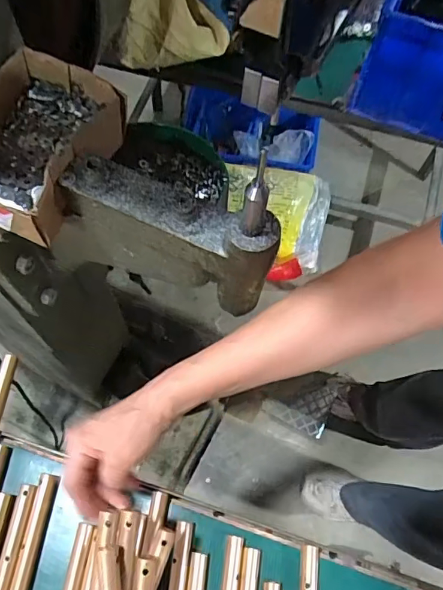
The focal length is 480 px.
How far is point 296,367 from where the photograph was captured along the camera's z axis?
39.3 cm

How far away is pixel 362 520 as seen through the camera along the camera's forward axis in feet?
3.366

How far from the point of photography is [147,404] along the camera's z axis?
1.284ft

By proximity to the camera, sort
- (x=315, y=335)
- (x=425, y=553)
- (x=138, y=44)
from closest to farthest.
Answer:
(x=315, y=335) < (x=138, y=44) < (x=425, y=553)

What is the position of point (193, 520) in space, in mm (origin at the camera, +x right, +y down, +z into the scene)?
(-27, 225, 457)

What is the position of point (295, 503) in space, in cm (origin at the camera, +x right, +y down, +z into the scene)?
(18.2, 51.7, 115.2)

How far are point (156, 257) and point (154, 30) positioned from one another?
0.409 m

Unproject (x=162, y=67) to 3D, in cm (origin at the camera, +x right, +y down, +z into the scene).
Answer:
(-8.5, -31.9, 70.3)

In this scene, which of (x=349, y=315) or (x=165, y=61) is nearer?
(x=349, y=315)

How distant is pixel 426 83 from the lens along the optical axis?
0.628m

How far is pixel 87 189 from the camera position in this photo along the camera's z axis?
1.245ft

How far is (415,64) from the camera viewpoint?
61.2 centimetres

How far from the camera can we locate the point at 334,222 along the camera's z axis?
1493mm

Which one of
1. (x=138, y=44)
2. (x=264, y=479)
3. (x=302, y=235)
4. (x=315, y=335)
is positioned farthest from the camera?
(x=302, y=235)

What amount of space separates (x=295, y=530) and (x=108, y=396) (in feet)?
1.837

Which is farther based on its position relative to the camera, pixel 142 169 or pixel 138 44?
pixel 138 44

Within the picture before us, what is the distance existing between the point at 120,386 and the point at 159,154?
0.702m

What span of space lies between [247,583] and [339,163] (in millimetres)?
1413

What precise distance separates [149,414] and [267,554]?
194 mm

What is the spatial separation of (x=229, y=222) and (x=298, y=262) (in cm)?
95.4

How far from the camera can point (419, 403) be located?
2.498ft

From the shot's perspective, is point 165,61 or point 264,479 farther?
point 264,479

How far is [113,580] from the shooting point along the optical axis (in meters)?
0.334
